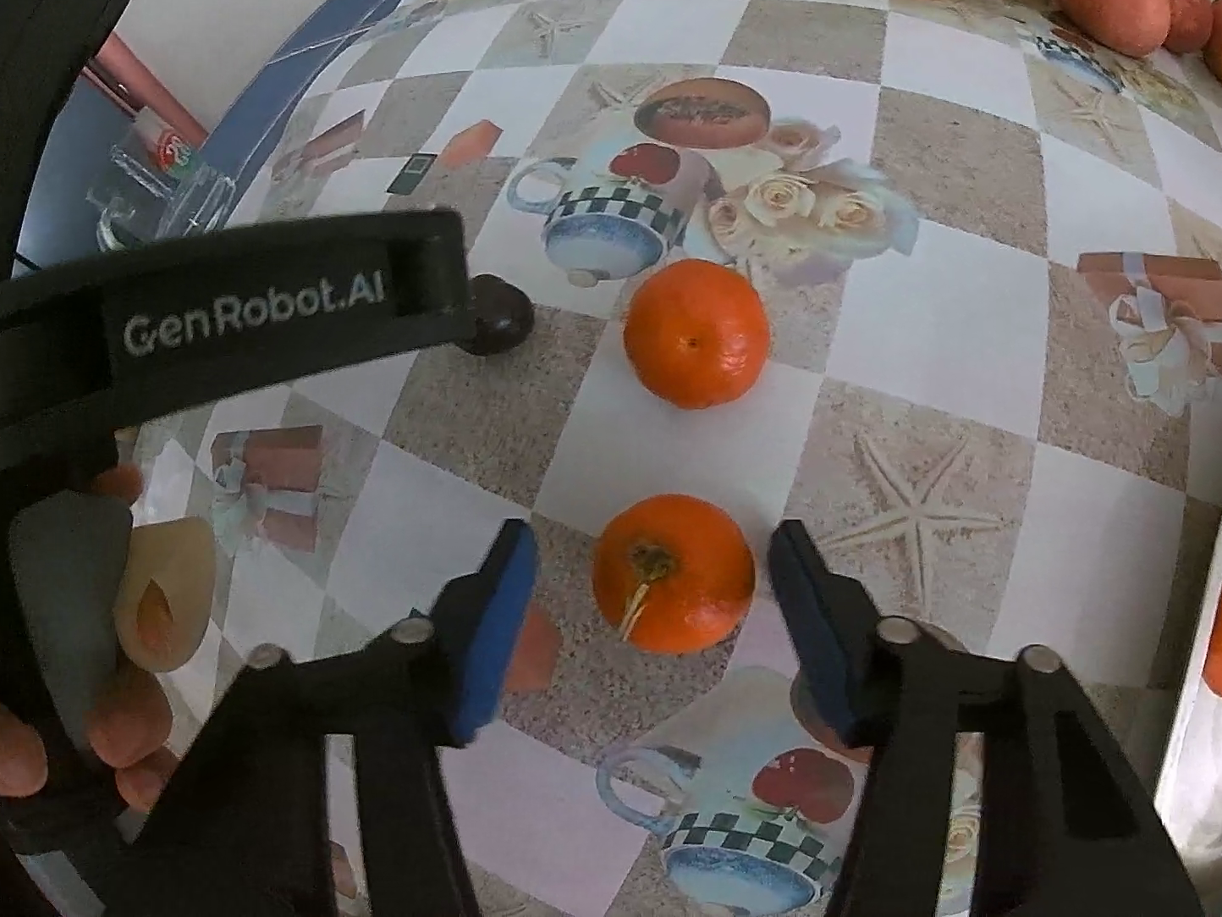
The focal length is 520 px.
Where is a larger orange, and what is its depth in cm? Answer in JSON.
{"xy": [695, 338], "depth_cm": 12.1}
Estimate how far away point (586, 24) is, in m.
0.22
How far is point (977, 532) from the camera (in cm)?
11.5
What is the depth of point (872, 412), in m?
0.13
